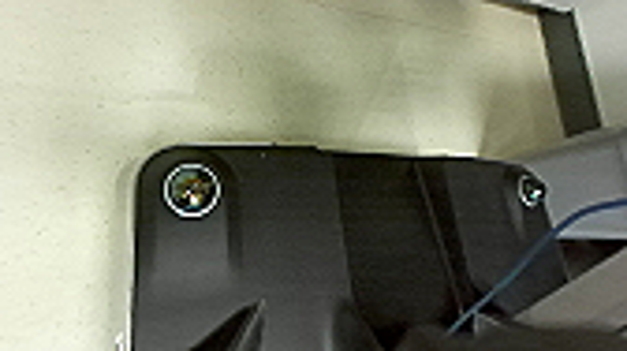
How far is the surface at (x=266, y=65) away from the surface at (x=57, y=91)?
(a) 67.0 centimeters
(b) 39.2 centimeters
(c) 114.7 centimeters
(b) 39.2 centimeters
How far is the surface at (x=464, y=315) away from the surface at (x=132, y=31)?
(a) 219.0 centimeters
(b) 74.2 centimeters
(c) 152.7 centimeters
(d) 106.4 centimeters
(b) 74.2 centimeters
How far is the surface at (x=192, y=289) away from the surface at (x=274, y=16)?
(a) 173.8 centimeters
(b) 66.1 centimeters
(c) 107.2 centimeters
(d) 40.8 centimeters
(b) 66.1 centimeters
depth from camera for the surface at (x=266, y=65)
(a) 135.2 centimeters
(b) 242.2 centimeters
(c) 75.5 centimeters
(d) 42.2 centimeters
(c) 75.5 centimeters
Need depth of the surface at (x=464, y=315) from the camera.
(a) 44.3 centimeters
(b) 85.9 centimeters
(a) 44.3 centimeters
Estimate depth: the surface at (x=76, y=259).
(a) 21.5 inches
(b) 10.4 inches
(a) 21.5 inches
